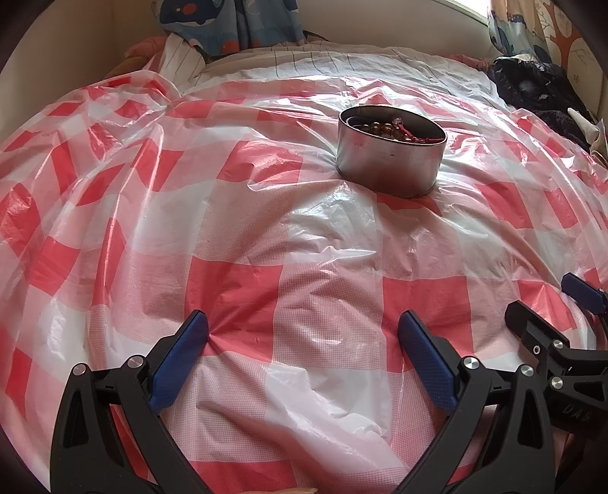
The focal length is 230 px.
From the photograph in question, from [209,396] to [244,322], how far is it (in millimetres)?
40

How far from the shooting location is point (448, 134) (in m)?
0.233

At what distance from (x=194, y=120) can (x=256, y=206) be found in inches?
6.48

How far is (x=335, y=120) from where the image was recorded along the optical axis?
23.8 cm

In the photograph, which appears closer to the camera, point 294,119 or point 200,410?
point 200,410

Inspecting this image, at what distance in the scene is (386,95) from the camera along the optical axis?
0.988 ft

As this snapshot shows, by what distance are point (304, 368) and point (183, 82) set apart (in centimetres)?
72.3

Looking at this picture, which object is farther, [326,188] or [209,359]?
[326,188]

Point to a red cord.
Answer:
(415, 139)

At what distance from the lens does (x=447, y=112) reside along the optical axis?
0.279 m

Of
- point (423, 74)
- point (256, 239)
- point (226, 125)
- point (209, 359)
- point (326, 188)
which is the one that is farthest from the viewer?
point (423, 74)

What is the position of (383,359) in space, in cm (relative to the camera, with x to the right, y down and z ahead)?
(3.7, 5.1, 9.6)

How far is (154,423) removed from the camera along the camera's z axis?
0.040 meters

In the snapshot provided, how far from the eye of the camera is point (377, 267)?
0.128m

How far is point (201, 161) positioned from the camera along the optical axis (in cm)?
16.5

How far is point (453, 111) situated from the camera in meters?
0.292

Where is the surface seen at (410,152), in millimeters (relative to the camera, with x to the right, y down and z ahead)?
(78, -69, 146)

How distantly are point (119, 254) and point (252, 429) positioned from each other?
0.124 meters
